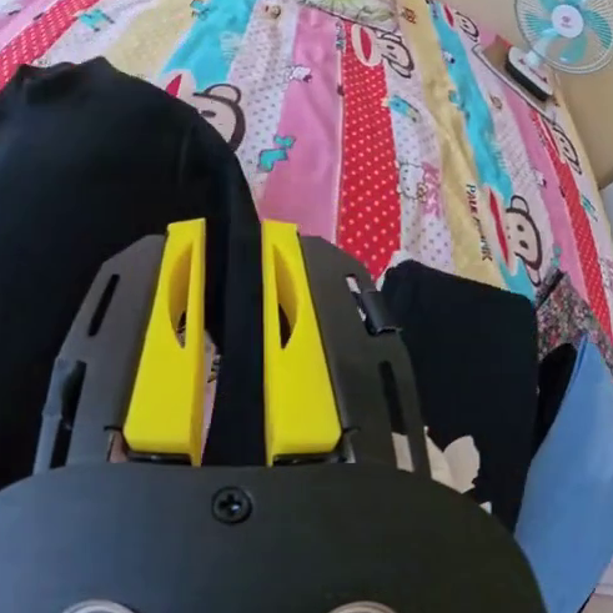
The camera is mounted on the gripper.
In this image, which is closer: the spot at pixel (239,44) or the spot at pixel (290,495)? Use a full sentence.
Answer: In the depth comparison of the spot at pixel (239,44) and the spot at pixel (290,495), the closer one is the spot at pixel (290,495).
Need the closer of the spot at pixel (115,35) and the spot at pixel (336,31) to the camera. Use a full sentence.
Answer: Of the spot at pixel (115,35) and the spot at pixel (336,31), the shallower in depth is the spot at pixel (115,35).
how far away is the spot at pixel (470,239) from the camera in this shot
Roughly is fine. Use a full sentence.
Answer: Measured from the camera, the spot at pixel (470,239) is 27 in away.
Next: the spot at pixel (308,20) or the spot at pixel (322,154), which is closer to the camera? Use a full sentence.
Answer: Checking the spot at pixel (308,20) against the spot at pixel (322,154), the one with less depth is the spot at pixel (322,154).
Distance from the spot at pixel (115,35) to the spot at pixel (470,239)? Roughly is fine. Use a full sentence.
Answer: A string stretched from the spot at pixel (470,239) to the spot at pixel (115,35) would measure 34 in.
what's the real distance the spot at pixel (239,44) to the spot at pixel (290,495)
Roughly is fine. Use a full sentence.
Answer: The spot at pixel (290,495) lies at a distance from the spot at pixel (239,44) of about 33 in.
